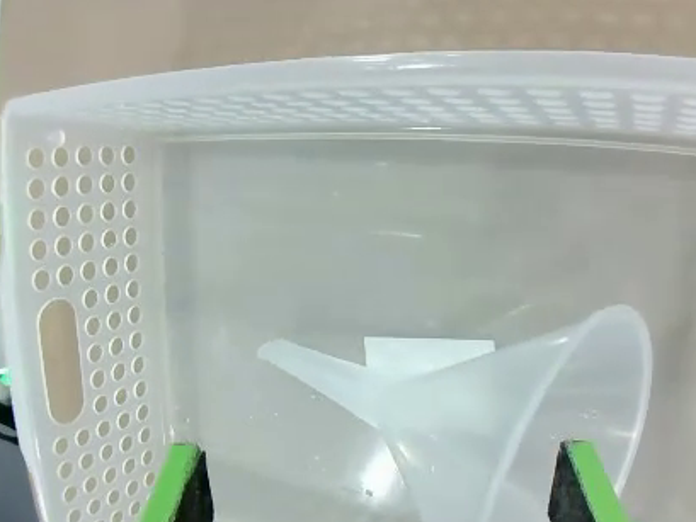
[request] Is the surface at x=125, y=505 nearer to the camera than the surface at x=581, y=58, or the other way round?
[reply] surface at x=581, y=58
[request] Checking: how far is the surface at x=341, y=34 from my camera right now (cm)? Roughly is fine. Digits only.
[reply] 22
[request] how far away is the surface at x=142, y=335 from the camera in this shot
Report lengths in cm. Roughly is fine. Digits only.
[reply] 27
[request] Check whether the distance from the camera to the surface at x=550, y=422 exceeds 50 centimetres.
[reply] No
